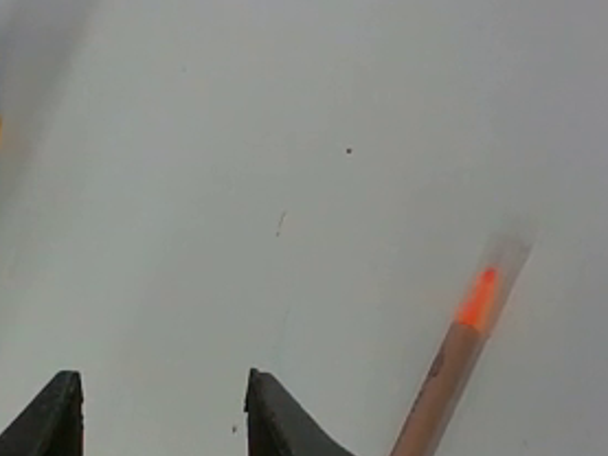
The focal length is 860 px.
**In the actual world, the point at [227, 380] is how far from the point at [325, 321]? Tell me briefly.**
Close to 52 millimeters.

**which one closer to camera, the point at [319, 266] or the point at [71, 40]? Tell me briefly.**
The point at [319, 266] is nearer.

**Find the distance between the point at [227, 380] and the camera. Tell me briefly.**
Roughly 380 millimeters.

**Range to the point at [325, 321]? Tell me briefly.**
It's roughly 373 millimeters from the lens.

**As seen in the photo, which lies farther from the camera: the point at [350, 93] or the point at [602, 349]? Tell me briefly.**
The point at [350, 93] is more distant.

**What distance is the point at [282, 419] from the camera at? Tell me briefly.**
Its depth is about 118 millimeters.

